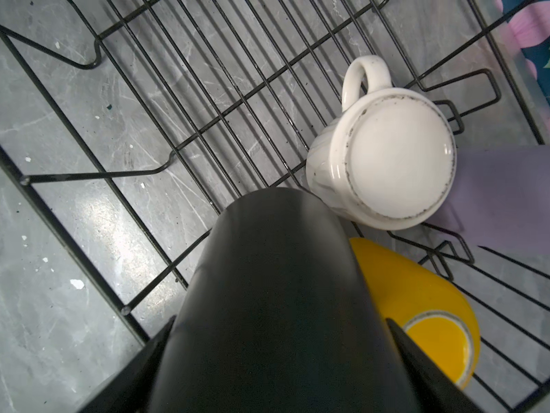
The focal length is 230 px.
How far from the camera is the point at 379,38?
23.8 centimetres

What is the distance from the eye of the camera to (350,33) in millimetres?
235

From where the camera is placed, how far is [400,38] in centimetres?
24.0

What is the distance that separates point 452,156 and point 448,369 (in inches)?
4.57

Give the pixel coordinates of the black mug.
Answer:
(272, 286)

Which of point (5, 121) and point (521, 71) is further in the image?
point (521, 71)

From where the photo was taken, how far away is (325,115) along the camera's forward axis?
239 millimetres

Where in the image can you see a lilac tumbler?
(521, 200)

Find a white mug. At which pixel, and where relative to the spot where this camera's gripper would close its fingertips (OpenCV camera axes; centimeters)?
[394,160], offset (7.1, -7.3, 4.2)

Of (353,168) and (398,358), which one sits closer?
(398,358)

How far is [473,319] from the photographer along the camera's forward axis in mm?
134

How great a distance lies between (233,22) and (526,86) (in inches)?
13.82

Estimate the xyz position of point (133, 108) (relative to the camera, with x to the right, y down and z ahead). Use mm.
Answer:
(-138, -89, 225)

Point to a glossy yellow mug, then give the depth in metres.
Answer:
(415, 296), 0.133 metres

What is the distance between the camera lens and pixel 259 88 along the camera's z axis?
0.22m

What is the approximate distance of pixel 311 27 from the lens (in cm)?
23.1

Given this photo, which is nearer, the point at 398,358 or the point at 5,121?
the point at 398,358

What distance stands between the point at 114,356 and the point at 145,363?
0.742ft

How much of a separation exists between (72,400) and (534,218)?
418 mm

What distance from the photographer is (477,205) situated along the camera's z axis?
0.566 ft

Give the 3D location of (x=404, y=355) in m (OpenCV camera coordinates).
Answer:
(0.040, 0.043, 0.072)
